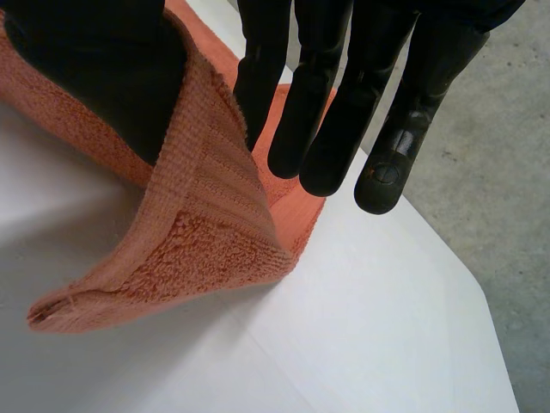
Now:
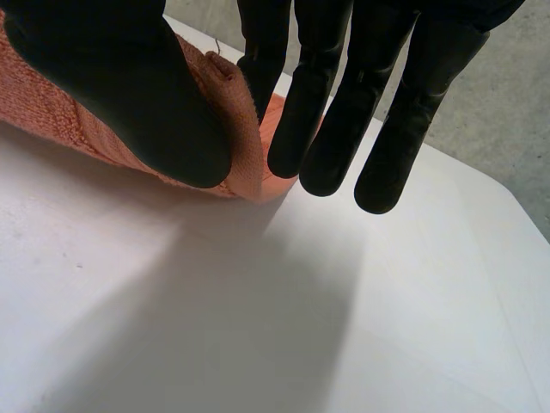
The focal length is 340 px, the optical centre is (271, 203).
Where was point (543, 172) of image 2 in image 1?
[518, 287]
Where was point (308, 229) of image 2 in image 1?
[317, 314]
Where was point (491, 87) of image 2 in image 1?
[504, 196]
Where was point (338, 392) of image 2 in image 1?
out of view
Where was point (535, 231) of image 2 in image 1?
[497, 346]
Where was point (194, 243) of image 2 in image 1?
[221, 316]
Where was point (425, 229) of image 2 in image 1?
[412, 331]
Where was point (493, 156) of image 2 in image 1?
[481, 256]
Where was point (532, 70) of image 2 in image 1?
[544, 196]
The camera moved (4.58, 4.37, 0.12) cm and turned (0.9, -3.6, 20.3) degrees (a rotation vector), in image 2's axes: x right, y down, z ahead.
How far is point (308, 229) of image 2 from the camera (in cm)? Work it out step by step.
Same point in image 1: (317, 314)
Lens distortion: small
Corrected for the turn = (317, 314) rotated by (-0.9, 3.6, -20.3) degrees = (376, 294)
Disparity in x = 376 - 308 = 68 px
Pixels from centre = 376 - 271 = 105 px
Depth = (focal length * move right - pixels from centre * move ahead) / disparity = (340 * 4.58 - 105 * 0.12) / 68 = (1557.2 - 12.6) / 68 = 1544.6 / 68 = 22.7 cm
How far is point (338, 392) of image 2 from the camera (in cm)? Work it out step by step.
Same point in image 1: out of view, so can't triangulate
Estimated depth ~ 13.7 cm
